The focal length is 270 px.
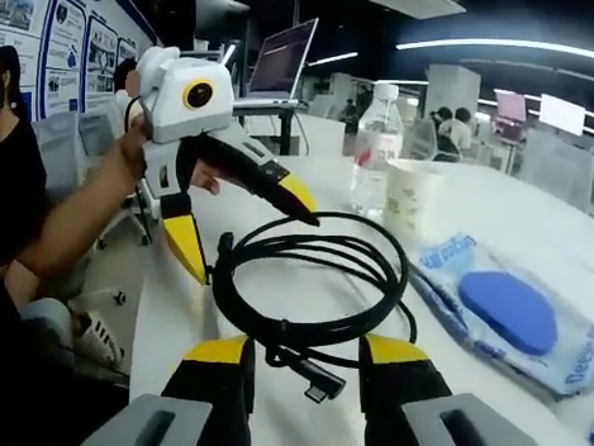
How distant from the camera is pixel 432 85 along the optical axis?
3.87 metres

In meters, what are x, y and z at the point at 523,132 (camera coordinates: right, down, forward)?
(2.885, -1.146, 2.372)

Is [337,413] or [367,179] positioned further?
[367,179]

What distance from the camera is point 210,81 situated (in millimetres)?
185

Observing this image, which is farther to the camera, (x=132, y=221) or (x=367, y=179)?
(x=132, y=221)

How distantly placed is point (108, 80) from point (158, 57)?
3.56 m

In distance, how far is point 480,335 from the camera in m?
0.15

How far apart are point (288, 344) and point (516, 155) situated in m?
3.75

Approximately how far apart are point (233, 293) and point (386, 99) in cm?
29.2

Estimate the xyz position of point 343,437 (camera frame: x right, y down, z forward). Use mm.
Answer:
(23, 109, 103)

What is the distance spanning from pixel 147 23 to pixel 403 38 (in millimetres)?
4691

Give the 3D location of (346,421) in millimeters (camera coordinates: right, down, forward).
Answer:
(26, 105, 112)

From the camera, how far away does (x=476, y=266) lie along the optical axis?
22.5cm

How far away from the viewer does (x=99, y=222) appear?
23.7cm

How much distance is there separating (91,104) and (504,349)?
132.33 inches

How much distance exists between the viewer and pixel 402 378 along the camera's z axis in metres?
0.07

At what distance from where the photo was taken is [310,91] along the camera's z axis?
4.91 m

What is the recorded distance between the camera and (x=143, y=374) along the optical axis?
0.408 ft

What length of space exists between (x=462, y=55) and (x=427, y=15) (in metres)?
1.14

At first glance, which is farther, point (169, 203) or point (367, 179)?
point (367, 179)

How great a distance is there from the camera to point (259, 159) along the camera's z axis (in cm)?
22.8

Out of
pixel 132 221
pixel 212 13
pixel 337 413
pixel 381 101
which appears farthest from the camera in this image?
pixel 132 221

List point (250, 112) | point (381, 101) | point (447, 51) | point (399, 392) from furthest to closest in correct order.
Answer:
point (447, 51) → point (250, 112) → point (381, 101) → point (399, 392)
